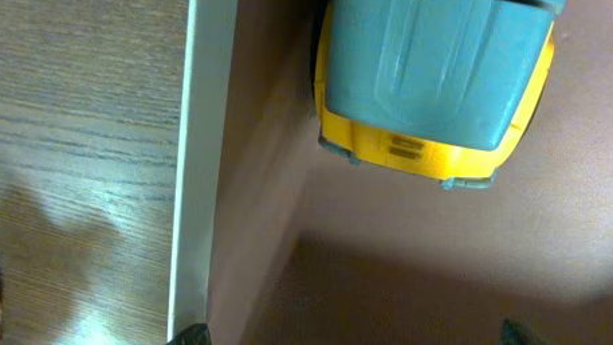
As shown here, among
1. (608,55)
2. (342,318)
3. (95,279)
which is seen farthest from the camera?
(95,279)

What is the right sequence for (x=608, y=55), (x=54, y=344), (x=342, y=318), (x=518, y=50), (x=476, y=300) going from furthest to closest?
(x=54, y=344) > (x=342, y=318) > (x=476, y=300) > (x=608, y=55) > (x=518, y=50)

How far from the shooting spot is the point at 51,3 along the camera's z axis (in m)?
0.181

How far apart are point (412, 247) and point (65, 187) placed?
15.6 centimetres

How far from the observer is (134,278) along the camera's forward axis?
0.210 m

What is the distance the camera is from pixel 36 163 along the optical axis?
206 millimetres

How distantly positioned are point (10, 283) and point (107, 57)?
0.137 m

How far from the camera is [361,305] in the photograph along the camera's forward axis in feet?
0.592

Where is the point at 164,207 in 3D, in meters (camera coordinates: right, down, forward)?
(-0.061, 0.015, 0.193)

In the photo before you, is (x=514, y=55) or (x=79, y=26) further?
(x=79, y=26)

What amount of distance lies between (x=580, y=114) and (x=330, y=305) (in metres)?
0.120

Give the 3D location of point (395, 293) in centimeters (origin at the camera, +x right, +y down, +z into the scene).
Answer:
(3.6, 4.9, 17.4)

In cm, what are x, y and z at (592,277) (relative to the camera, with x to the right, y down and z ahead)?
(10.4, 3.8, 14.8)

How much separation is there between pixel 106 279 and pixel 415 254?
0.483ft

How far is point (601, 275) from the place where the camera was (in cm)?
14.7

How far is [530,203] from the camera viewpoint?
14.7 cm

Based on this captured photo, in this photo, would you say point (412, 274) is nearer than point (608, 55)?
No

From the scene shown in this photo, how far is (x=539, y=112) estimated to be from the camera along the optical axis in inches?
5.43

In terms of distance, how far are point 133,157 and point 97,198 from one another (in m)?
0.029

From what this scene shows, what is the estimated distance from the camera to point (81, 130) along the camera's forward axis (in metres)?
0.194

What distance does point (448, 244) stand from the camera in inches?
6.33

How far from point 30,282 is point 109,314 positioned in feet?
0.149
